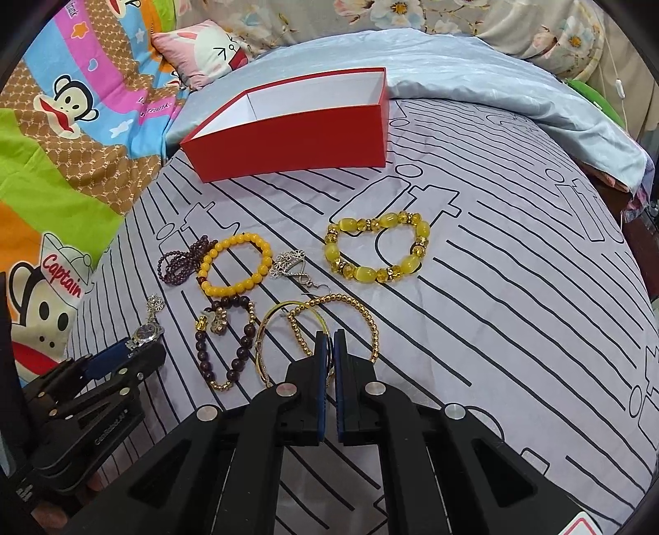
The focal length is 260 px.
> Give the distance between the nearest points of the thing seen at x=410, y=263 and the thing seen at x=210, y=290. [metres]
~0.041 m
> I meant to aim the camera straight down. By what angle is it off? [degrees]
~36 degrees
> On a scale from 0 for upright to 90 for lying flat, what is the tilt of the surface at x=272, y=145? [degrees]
~0 degrees
